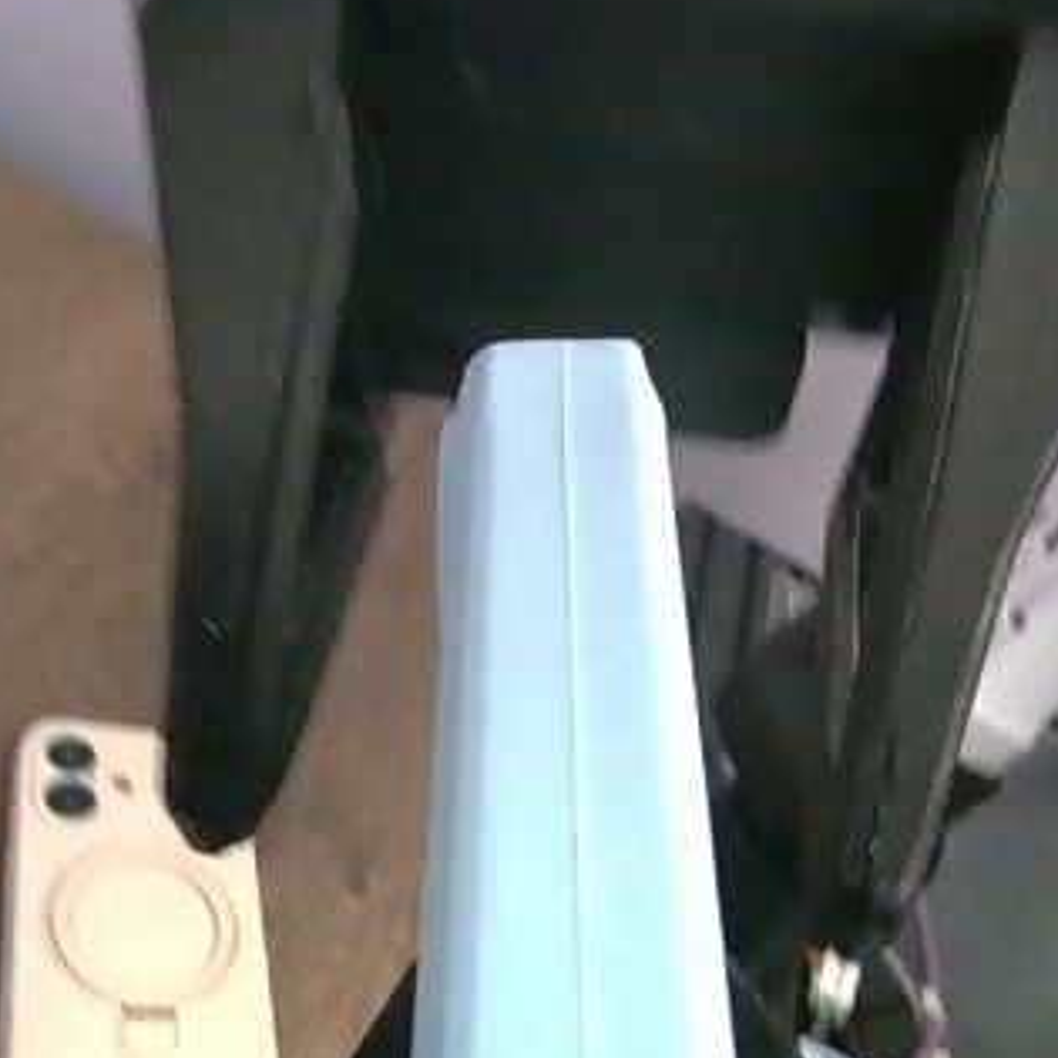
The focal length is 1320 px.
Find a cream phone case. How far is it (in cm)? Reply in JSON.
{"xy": [136, 1009], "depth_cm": 37.1}
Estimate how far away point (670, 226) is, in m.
0.15
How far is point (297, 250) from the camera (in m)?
0.12
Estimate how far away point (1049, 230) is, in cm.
11.4
